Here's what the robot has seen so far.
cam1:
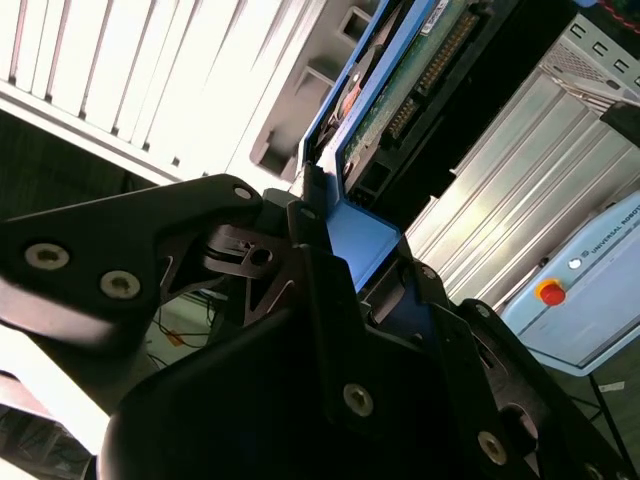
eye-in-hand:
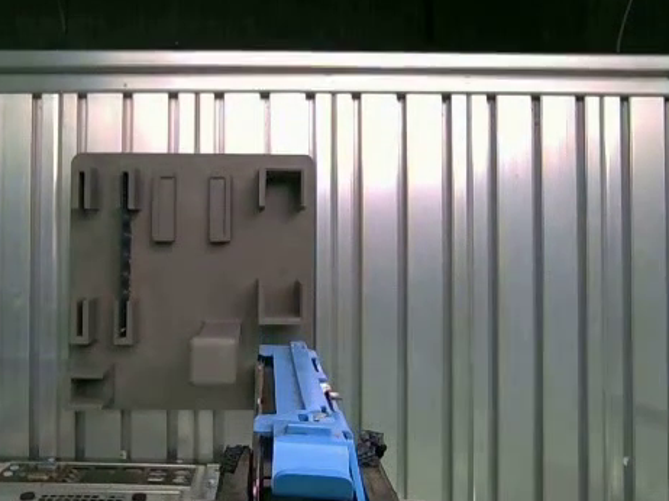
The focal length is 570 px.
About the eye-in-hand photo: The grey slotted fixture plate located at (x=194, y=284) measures 21 cm across.
